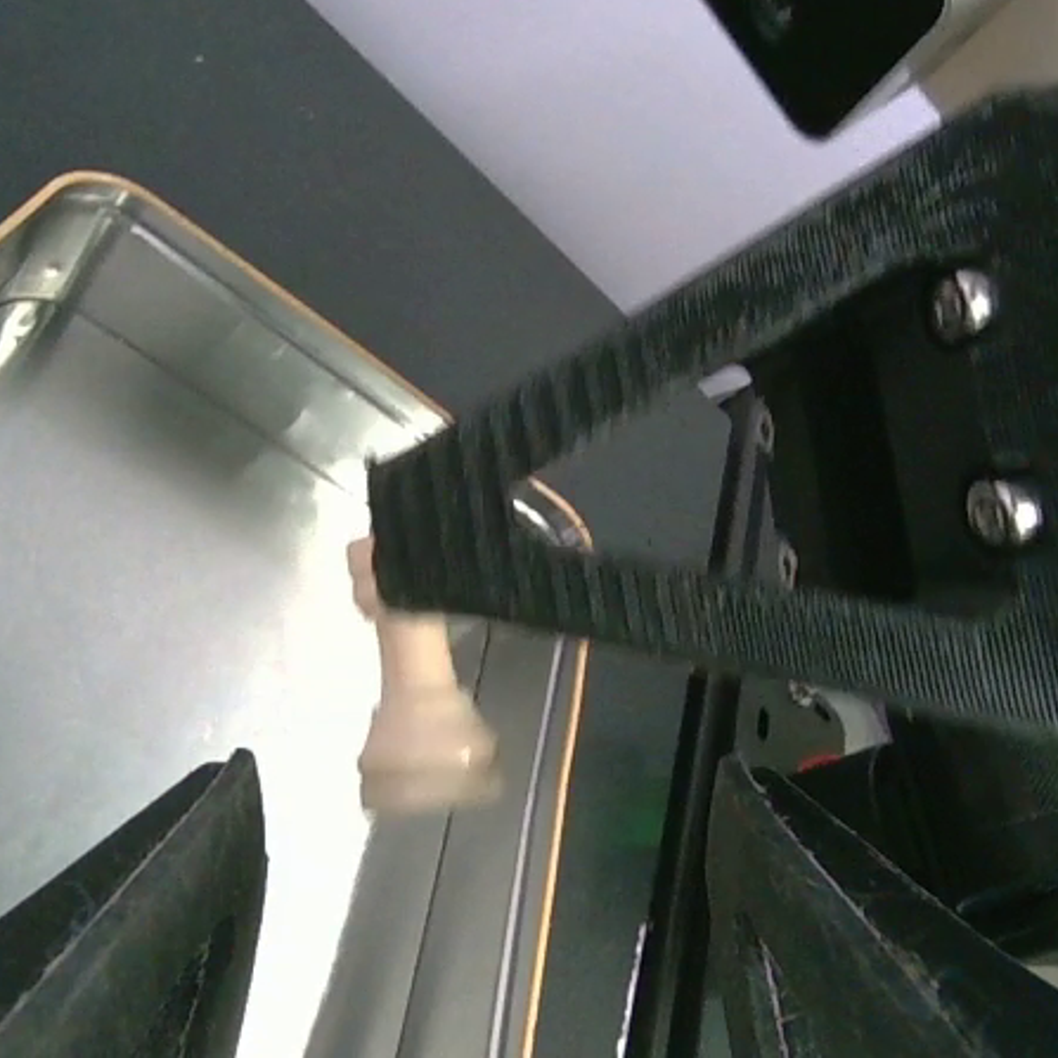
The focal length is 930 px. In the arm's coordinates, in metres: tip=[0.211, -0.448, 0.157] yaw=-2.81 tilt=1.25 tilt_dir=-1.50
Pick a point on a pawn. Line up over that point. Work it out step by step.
Pawn: at (429, 749)
Going straight down, the gripper lands at: (478, 823)
Gap right in the picture ≈ -0.006 m
Gap up in the picture ≈ 0.006 m
Picture right, in the arm's axes = (cos(yaw), sin(yaw)) = (cos(-2.81), sin(-2.81)) = (-0.946, -0.326)
Picture up, in the arm's axes = (-sin(yaw), cos(yaw)) = (0.326, -0.946)
Move = gap right * picture right + gap up * picture up = -0.006 * (-0.946, -0.326) + 0.006 * (0.326, -0.946) = (0.008, -0.004) m
Target = tip + move = (0.211, -0.448) + (0.008, -0.004) = (0.219, -0.452) m
Length of the move = sqrt(0.008^2 + (-0.004)^2) = 0.009 m
Lined up already (within 0.02 m)? 0.009 < 0.02, so yes
